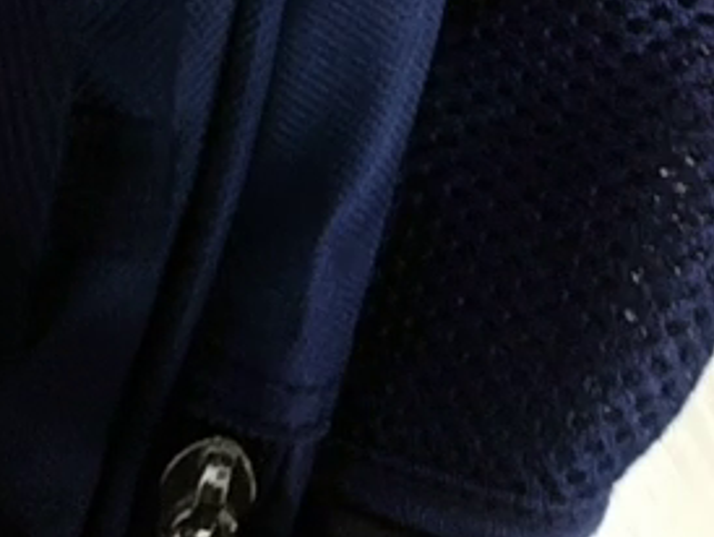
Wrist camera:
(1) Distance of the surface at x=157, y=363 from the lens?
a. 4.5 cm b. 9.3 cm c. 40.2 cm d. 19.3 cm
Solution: b
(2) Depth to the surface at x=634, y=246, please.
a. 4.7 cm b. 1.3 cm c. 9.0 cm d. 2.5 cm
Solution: c
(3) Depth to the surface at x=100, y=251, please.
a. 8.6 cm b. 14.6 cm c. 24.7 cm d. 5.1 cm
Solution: a
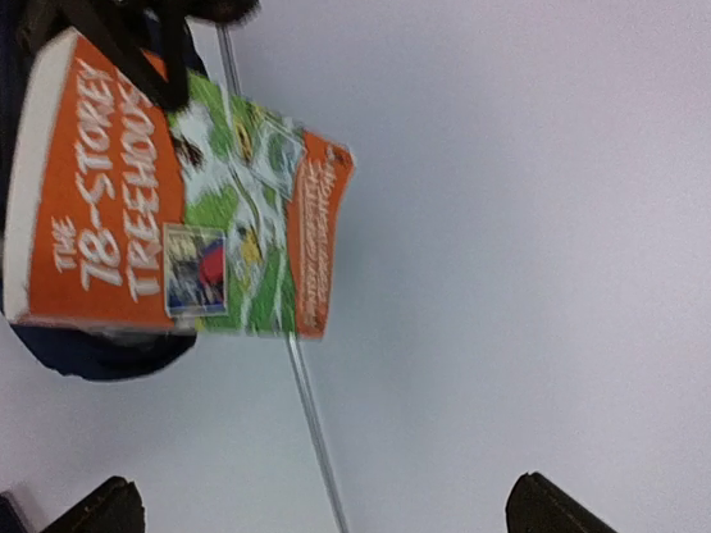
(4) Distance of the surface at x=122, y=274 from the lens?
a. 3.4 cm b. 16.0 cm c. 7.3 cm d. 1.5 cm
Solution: b
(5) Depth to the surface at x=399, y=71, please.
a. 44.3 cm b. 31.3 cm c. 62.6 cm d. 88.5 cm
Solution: c
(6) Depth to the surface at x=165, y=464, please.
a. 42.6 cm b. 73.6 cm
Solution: a
